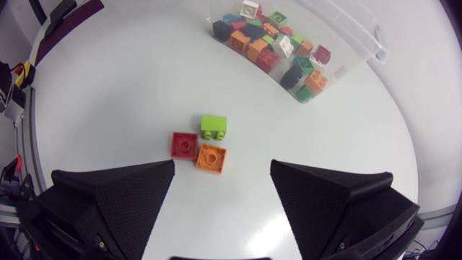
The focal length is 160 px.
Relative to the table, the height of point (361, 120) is 0mm.
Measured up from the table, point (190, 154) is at 16mm.
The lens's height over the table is 219mm.
